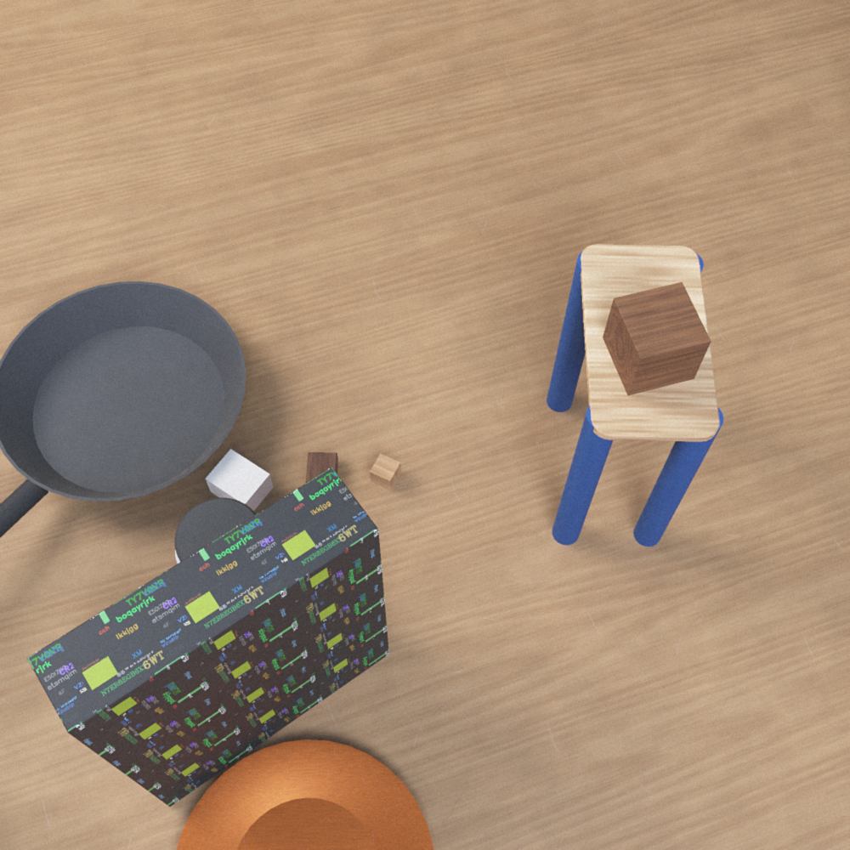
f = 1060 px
What is the distance between the camera and the cube at 655,338, in metres? Return JSON.
Answer: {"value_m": 0.750}
In this picture, how far from the camera is the block at 240,480, in metres? Return JSON.
Answer: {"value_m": 0.976}
What distance is the box at 225,643 from the camera at, in metres? Return JSON.
Answer: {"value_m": 0.663}
